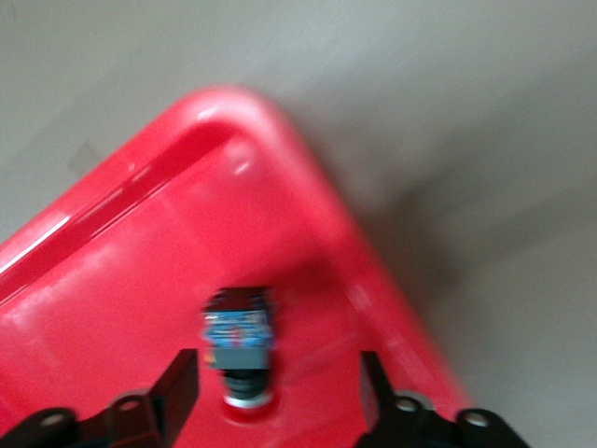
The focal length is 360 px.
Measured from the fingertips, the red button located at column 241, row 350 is 5.1 centimeters away.
